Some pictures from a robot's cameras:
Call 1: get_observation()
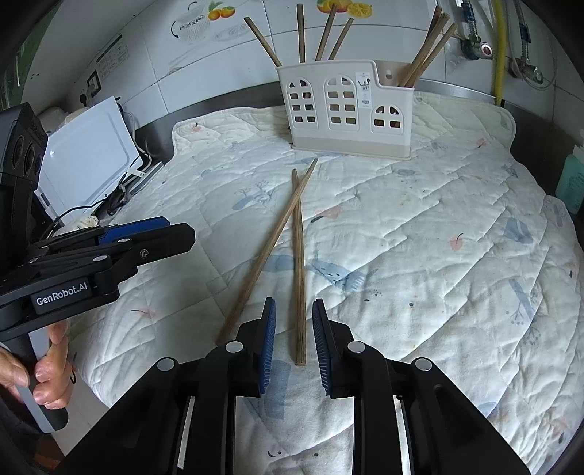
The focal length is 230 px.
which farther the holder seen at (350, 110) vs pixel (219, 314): the holder seen at (350, 110)
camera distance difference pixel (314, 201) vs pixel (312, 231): 3.1 cm
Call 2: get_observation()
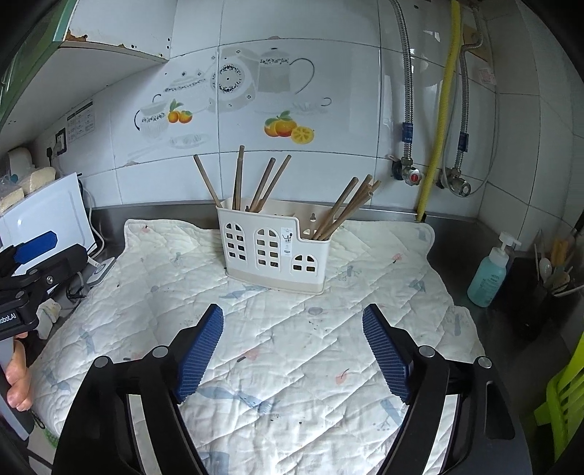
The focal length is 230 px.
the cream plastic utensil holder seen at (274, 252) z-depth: 36.7 cm
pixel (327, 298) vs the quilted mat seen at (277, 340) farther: pixel (327, 298)
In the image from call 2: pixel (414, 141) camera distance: 38.6 cm
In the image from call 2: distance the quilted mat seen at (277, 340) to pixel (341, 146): 37.4 cm
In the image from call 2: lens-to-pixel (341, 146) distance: 41.1 cm
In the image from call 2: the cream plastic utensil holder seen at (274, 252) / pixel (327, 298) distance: 12.1 cm
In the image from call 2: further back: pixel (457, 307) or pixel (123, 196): pixel (123, 196)
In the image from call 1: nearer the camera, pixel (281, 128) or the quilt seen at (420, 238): the quilt seen at (420, 238)
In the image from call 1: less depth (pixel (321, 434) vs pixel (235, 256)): pixel (321, 434)
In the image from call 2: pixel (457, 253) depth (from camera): 47.8 cm
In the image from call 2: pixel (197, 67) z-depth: 32.8 cm
